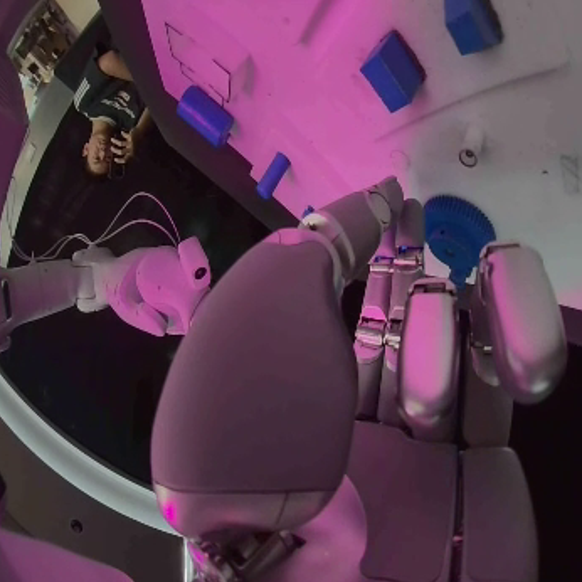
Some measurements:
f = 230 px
Which is the closer of the two, the point at 429,66 or the blue gear at 460,234? -> the point at 429,66
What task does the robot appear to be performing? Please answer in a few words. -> Handling a gear on a tabletop.
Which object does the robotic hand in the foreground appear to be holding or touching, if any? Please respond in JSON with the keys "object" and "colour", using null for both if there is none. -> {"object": "gear", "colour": "blue"}
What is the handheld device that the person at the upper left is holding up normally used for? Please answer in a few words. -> Making calls and taking photographs.
